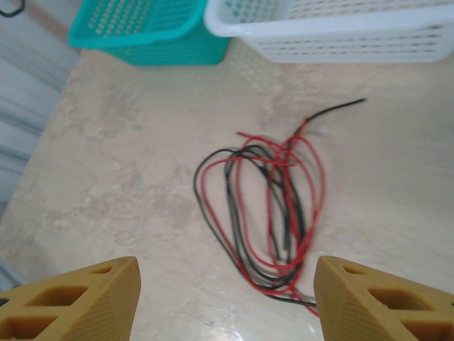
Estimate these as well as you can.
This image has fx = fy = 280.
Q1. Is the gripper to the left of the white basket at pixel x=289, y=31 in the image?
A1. Yes.

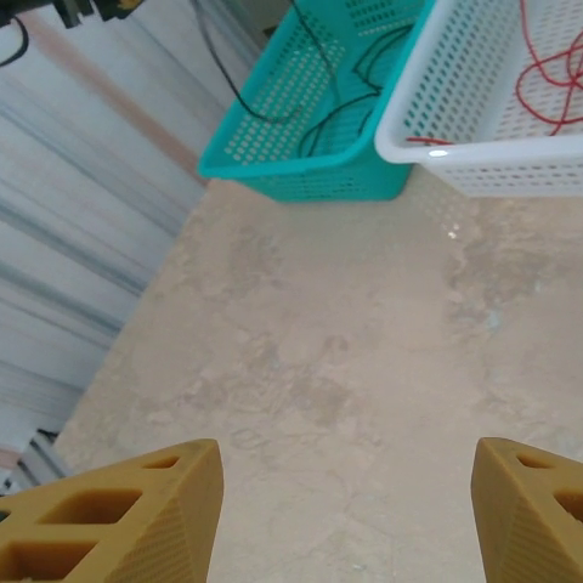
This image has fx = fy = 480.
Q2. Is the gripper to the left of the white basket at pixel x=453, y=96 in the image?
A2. Yes.

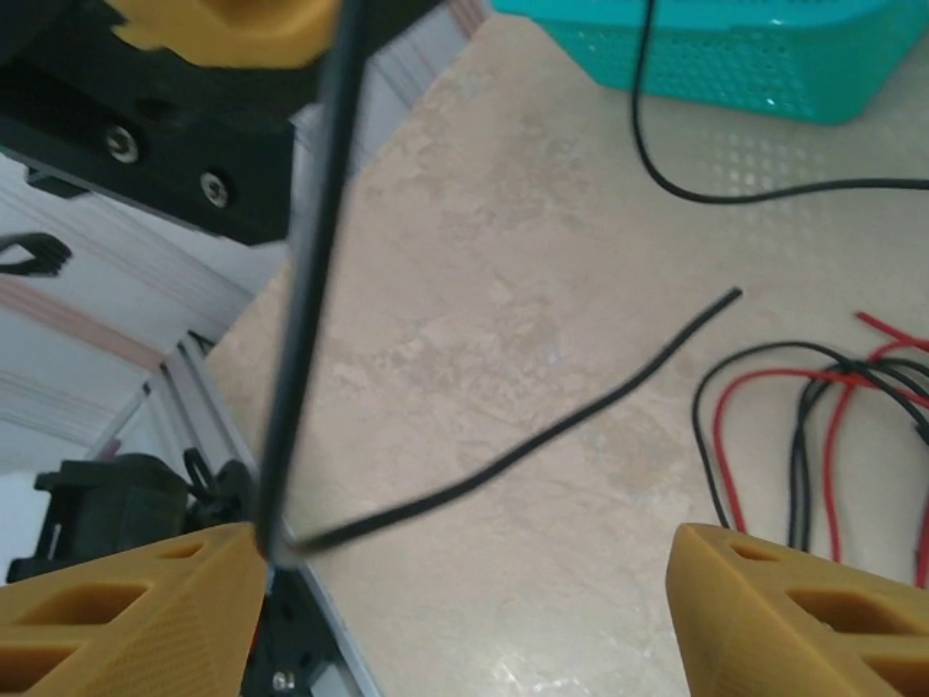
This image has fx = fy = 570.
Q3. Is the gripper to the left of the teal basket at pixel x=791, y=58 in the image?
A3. Yes.

